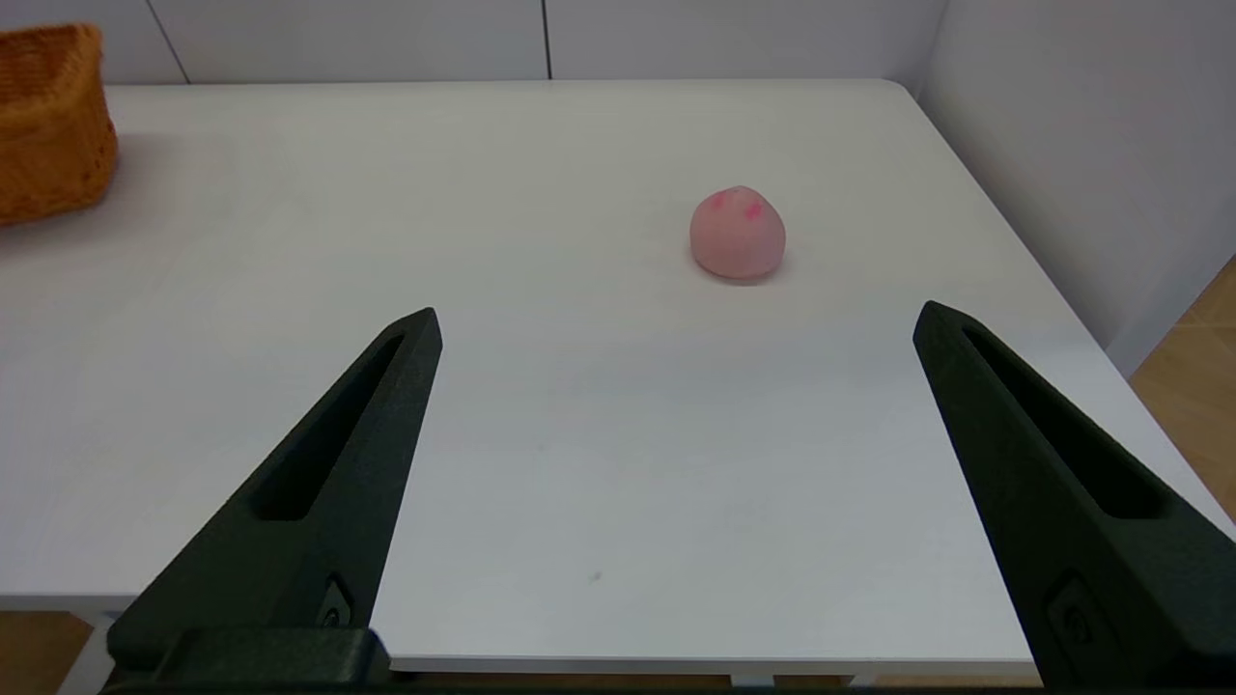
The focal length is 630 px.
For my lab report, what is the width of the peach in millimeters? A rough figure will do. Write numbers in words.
Sixty millimetres
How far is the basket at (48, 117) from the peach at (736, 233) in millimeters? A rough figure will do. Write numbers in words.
Four hundred sixty-three millimetres
